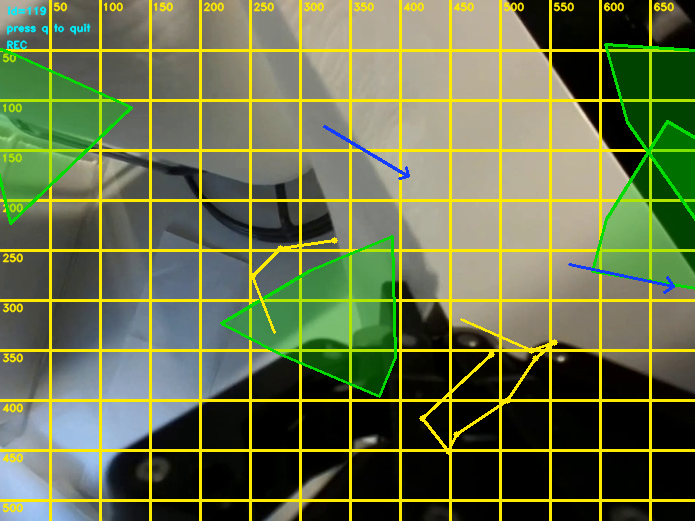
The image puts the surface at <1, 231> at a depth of 34.3 cm.
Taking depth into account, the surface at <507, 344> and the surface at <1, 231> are 36.1 cm apart.
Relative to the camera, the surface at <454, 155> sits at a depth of 39.3 cm.
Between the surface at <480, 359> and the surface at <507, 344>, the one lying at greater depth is the surface at <507, 344>.
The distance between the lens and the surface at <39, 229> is 38.0 cm.
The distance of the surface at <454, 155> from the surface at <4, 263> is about 33.0 cm.
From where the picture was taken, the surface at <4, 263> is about 35.8 cm away.
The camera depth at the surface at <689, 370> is 37.9 cm.
